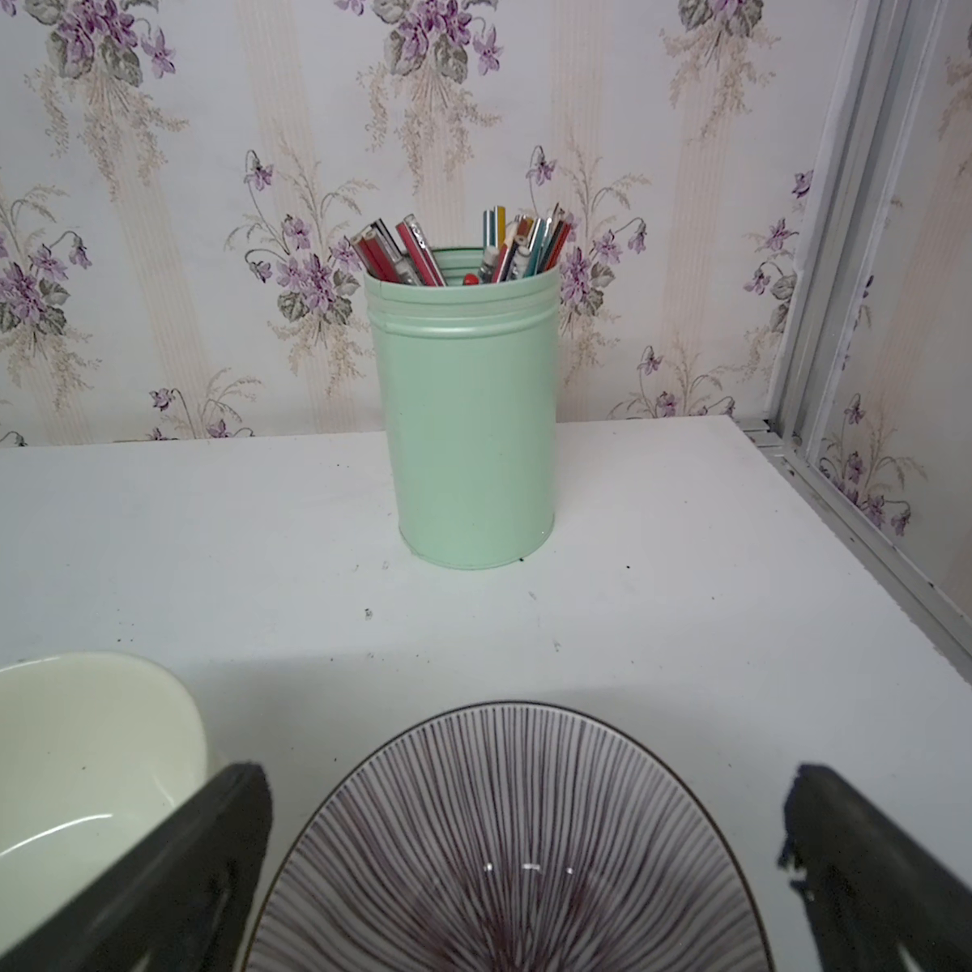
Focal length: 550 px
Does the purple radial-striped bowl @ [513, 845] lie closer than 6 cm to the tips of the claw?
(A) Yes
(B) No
B
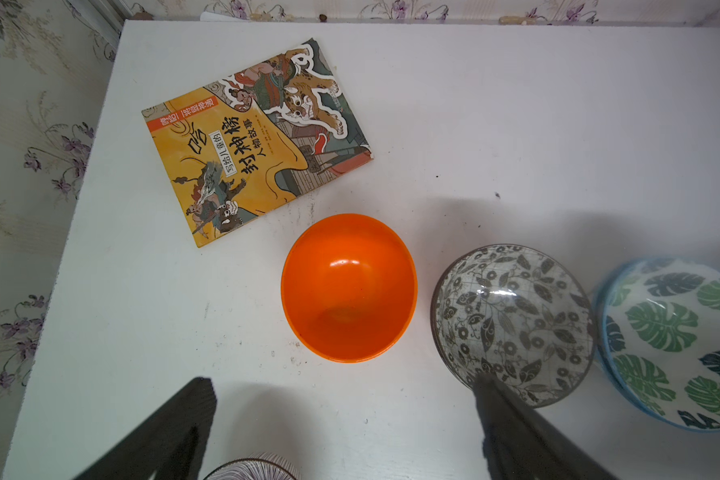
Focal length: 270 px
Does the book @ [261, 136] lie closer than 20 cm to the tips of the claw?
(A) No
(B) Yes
A
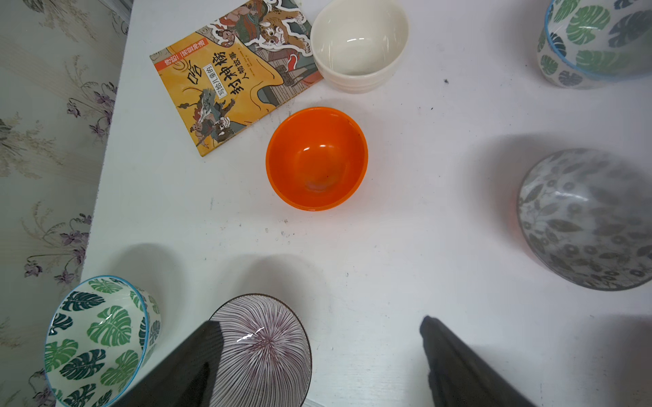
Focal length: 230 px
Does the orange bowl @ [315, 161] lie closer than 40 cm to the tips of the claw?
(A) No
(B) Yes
B
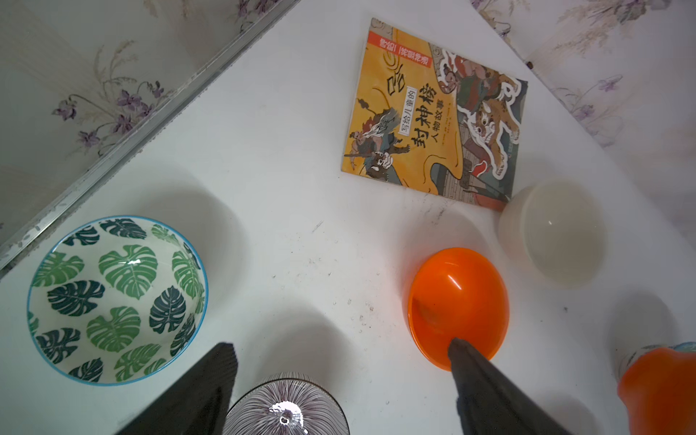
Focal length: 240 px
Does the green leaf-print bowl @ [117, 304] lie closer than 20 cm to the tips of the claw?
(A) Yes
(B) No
B
